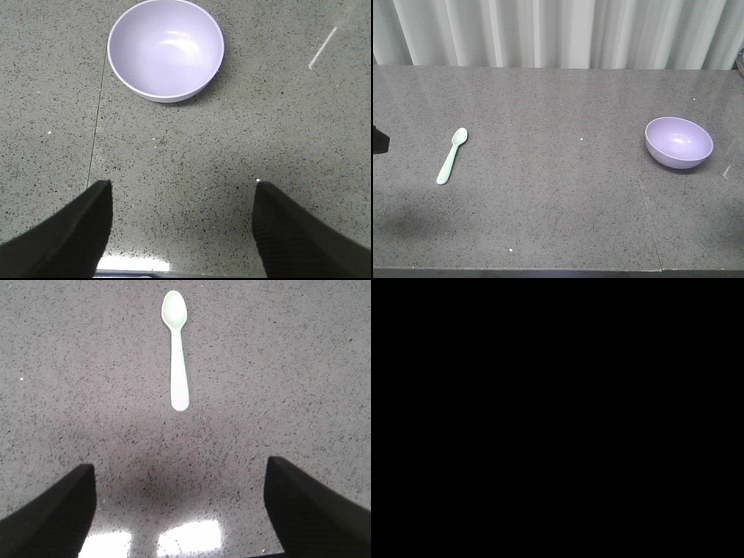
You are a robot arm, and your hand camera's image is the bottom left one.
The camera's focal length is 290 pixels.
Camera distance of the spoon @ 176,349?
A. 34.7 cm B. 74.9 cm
A.
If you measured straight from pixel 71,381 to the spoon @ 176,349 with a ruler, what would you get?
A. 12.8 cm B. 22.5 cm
A.
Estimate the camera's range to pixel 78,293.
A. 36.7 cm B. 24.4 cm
A.
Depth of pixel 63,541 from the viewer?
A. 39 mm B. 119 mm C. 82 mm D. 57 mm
C.
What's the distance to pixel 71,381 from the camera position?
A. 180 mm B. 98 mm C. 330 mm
C.
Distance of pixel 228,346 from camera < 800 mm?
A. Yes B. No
A.
